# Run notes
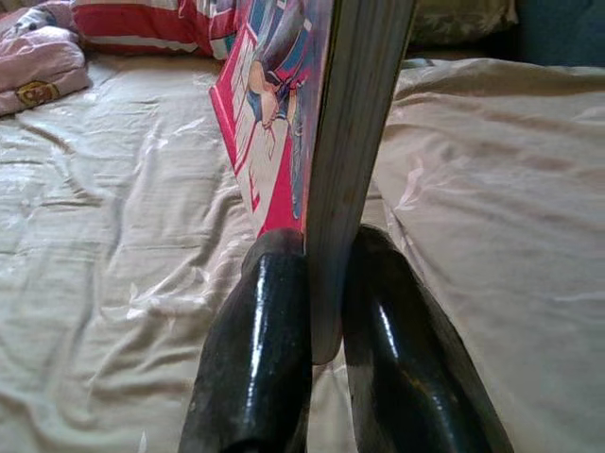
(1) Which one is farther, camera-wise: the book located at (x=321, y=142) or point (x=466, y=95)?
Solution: point (x=466, y=95)
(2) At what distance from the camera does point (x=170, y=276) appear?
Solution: about 473 mm
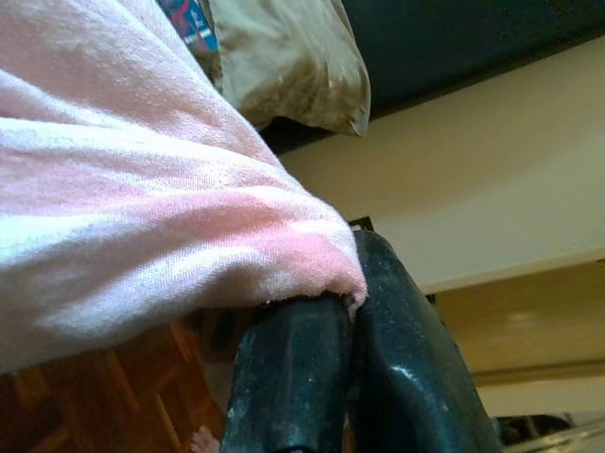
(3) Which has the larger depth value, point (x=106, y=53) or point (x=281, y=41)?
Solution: point (x=281, y=41)
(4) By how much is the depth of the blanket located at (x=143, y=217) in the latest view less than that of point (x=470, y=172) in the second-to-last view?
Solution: 371 mm
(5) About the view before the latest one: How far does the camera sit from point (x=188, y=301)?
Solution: about 441 mm
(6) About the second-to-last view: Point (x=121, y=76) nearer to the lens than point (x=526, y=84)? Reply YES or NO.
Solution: NO
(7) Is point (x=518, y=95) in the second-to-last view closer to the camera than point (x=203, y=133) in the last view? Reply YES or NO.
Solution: NO
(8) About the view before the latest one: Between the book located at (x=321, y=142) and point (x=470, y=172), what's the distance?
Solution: about 410 mm
